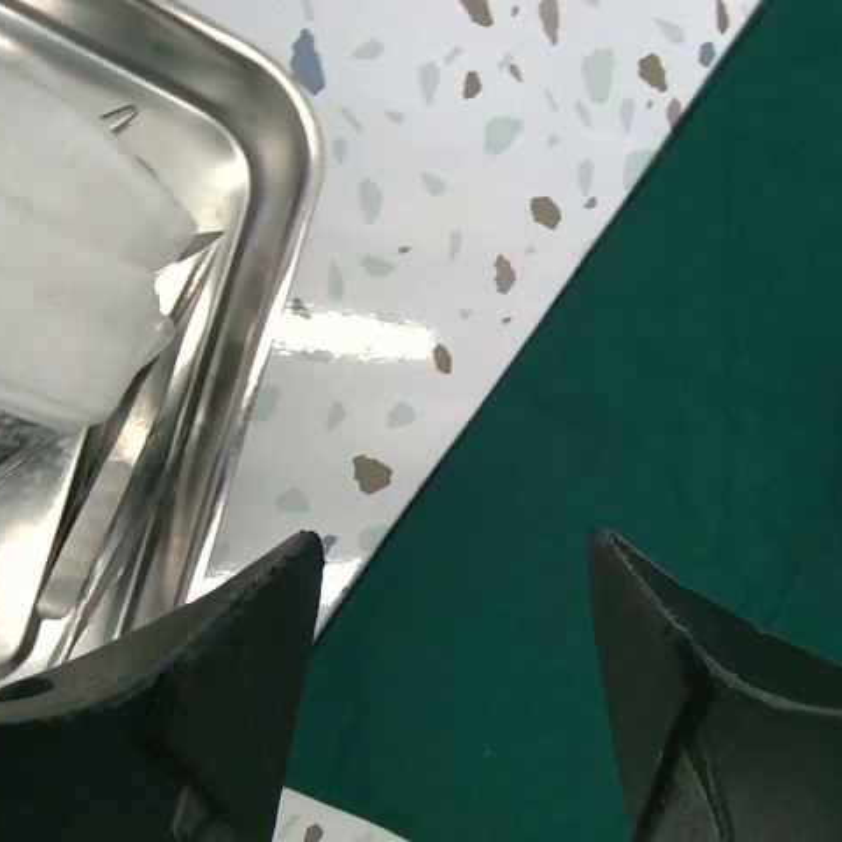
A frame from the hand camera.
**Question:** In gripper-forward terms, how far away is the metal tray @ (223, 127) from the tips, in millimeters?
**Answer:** ~150 mm

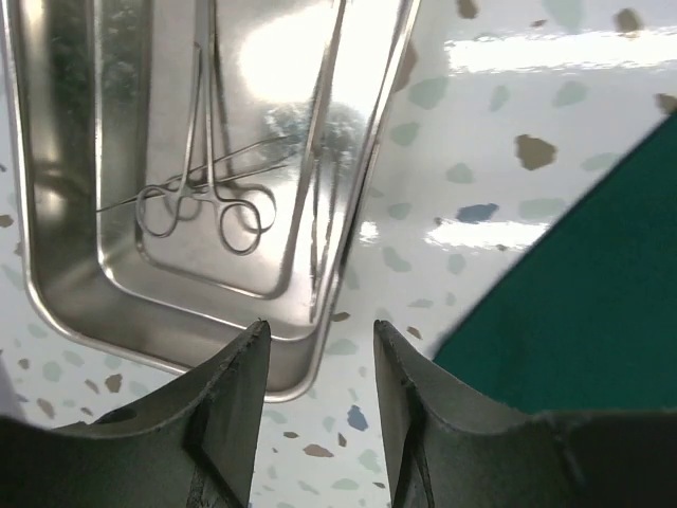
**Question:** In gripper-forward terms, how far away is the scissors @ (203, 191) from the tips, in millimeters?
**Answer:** ~96 mm

